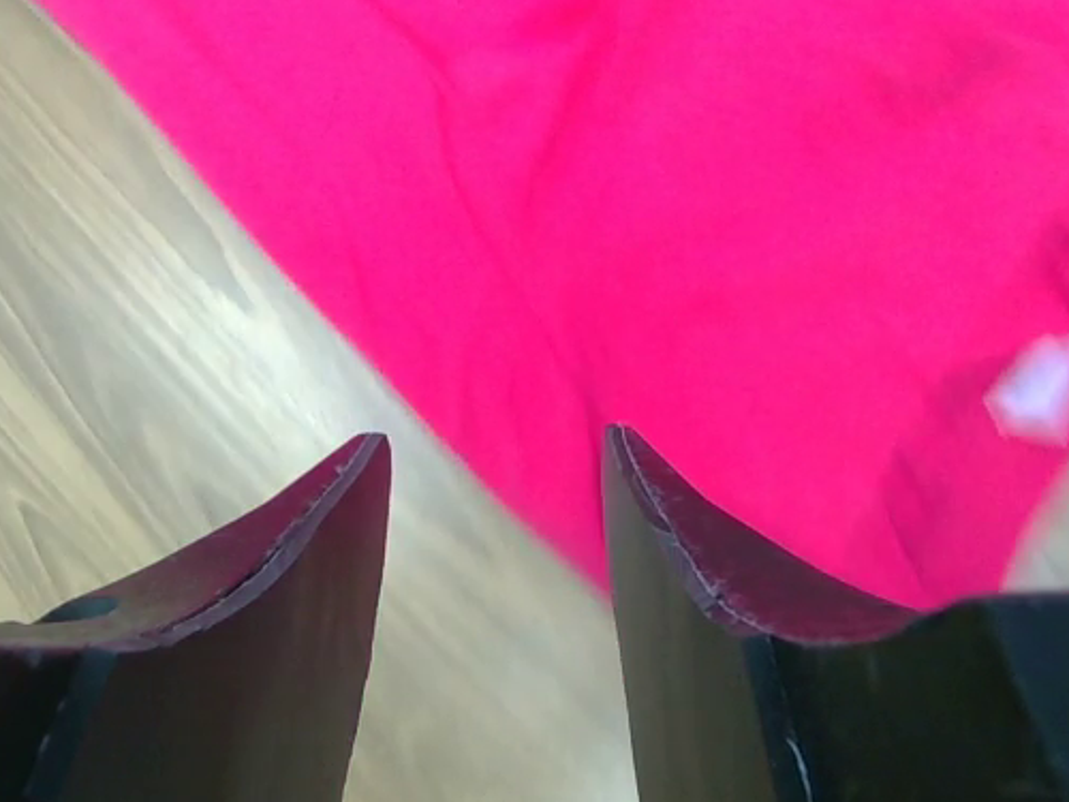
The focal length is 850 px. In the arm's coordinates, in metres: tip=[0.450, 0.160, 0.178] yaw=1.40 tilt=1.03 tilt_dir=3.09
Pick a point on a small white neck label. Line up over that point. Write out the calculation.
Small white neck label: at (1040, 398)
Going straight down, the gripper lands at: (599, 452)
Offset right in the image ≈ 0.137 m
Offset up in the image ≈ 0.013 m
Image right, in the arm's axes = (cos(yaw), sin(yaw)) = (cos(1.40), sin(1.40)) = (0.170, 0.985)
Image up, in the arm's axes = (-sin(yaw), cos(yaw)) = (-0.985, 0.170)
Move = offset right × image right + offset up × image up = 0.137 × (0.170, 0.985) + 0.013 × (-0.985, 0.170) = (0.010, 0.137) m
Target = tip + move = (0.450, 0.160) + (0.010, 0.137) = (0.460, 0.297) m
Distance to move = √(0.010² + 0.137²) = 0.137 m
Lined up already (within 0.02 m)? 0.137 ≥ 0.02, so no
